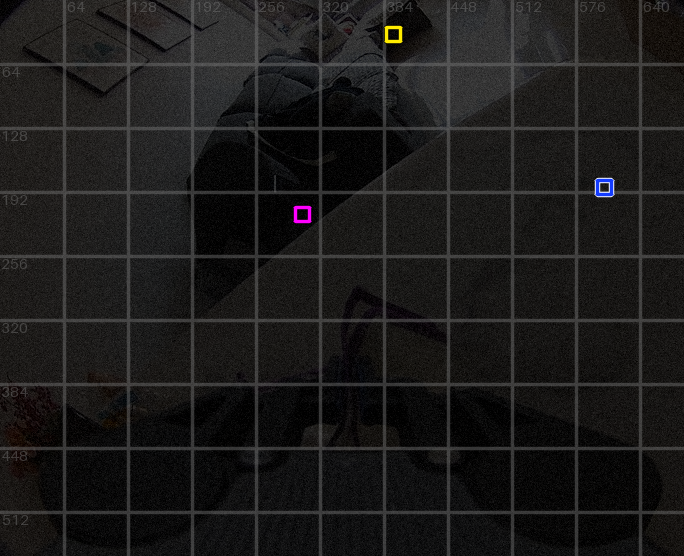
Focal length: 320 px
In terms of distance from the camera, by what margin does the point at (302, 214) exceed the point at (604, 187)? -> 2.3 ft
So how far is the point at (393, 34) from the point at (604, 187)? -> 10.1 ft
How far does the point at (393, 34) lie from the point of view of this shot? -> 7.4 ft
